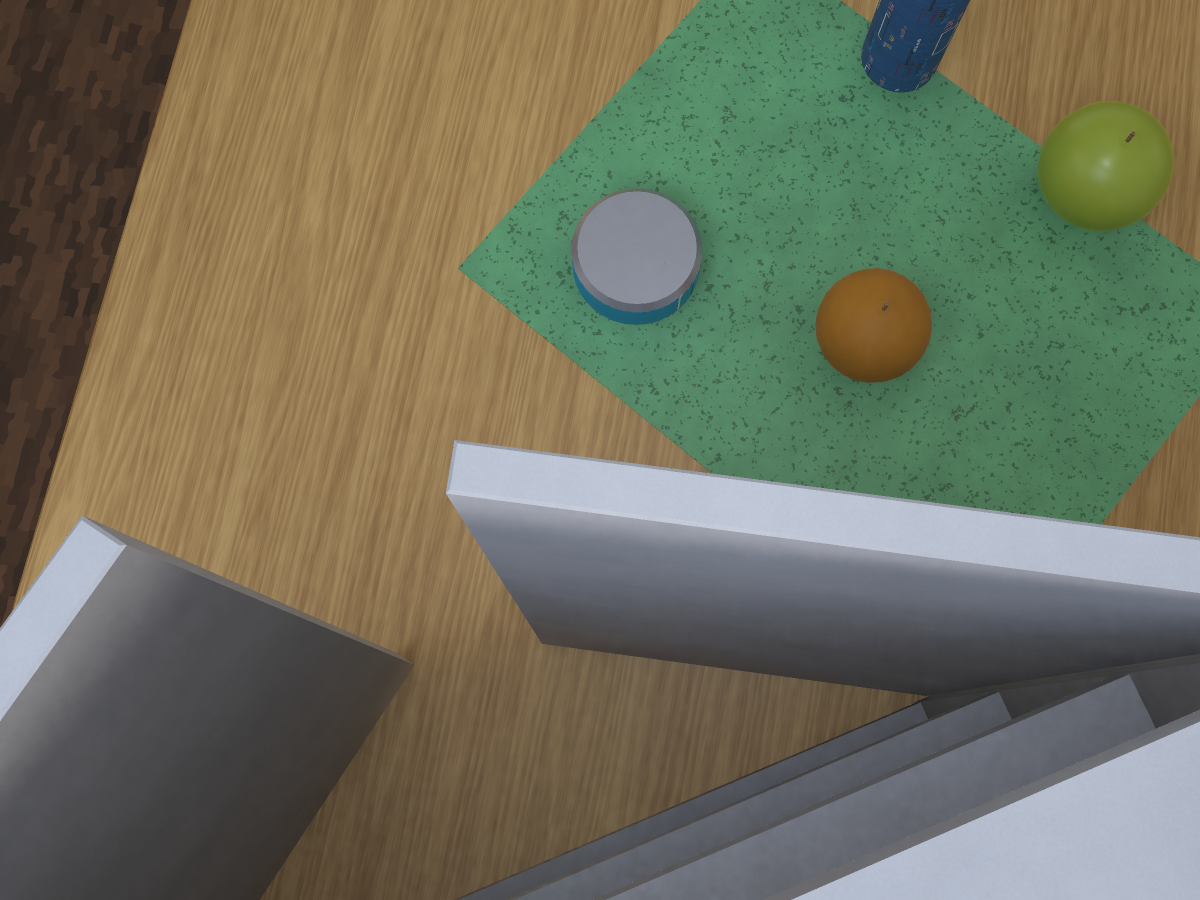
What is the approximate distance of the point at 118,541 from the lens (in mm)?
334

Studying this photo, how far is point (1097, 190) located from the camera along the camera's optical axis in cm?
83.6

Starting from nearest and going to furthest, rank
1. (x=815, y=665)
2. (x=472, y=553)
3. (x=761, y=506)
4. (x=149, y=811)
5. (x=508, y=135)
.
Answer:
(x=761, y=506), (x=149, y=811), (x=815, y=665), (x=472, y=553), (x=508, y=135)

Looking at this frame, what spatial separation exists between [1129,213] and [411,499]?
1.615 ft

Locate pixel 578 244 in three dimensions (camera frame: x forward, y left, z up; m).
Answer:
(0.861, 0.014, 0.133)

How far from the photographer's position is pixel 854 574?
0.38m

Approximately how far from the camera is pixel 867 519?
1.095 feet

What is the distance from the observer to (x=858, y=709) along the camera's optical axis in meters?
0.83

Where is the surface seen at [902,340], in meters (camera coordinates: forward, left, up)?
(0.818, -0.186, 0.067)

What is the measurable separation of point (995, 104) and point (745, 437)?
295mm

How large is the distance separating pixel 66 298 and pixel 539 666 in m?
1.07

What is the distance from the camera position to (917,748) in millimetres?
646

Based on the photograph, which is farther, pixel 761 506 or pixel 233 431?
pixel 233 431

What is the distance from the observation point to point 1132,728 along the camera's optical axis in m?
0.48

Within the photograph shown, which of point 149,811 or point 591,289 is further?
point 591,289

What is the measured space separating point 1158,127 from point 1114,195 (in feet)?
0.17

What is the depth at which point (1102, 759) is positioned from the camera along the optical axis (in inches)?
12.89
